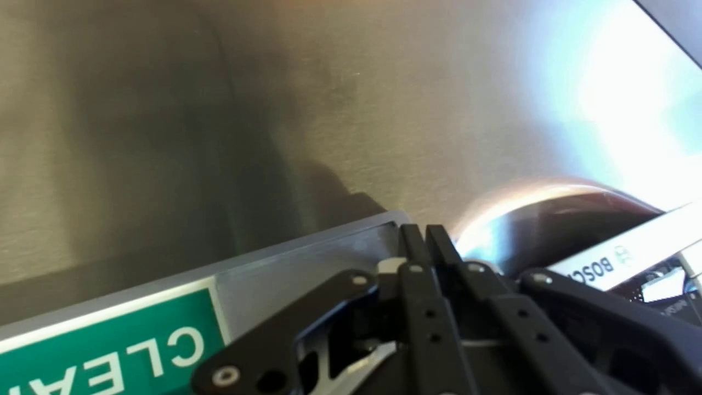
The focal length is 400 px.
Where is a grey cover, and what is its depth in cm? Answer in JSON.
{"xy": [307, 269], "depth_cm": 16.6}
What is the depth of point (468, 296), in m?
0.120
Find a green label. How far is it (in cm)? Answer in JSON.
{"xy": [137, 343], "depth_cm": 13.7}
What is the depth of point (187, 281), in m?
0.151
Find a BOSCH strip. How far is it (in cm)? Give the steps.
Pixel: (594, 269)
Edges: (624, 232), (642, 272)
Apparent size = √((642 − 624)² + (272 − 232)²) = 44 px
Actual size ≈ 2.2 cm
Distance = focal length × actual size / apparent size = 400 × 2.2 / 44 = 20.0 cm
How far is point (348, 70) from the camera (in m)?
0.238
